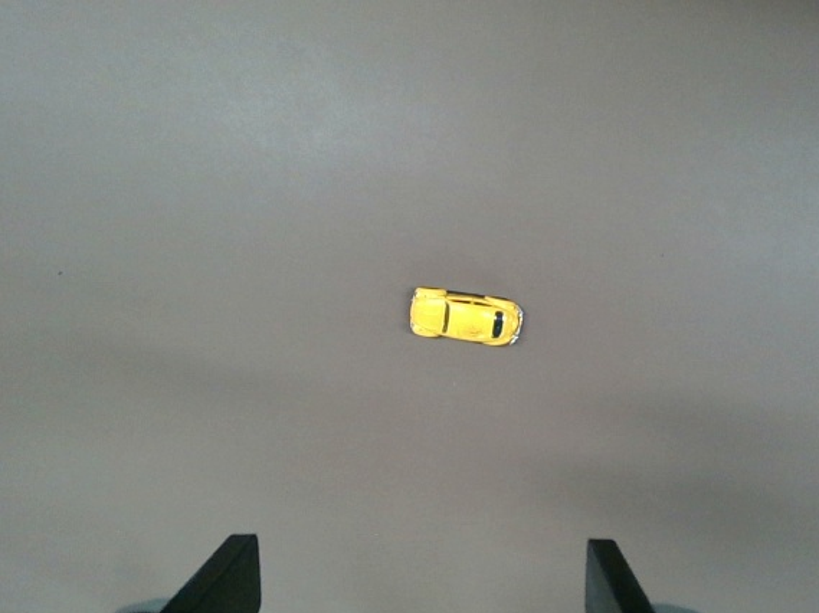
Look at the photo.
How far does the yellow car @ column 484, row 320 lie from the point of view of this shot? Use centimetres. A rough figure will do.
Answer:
53 cm
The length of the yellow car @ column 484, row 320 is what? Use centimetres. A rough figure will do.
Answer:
11 cm
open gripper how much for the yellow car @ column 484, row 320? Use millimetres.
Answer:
45 mm
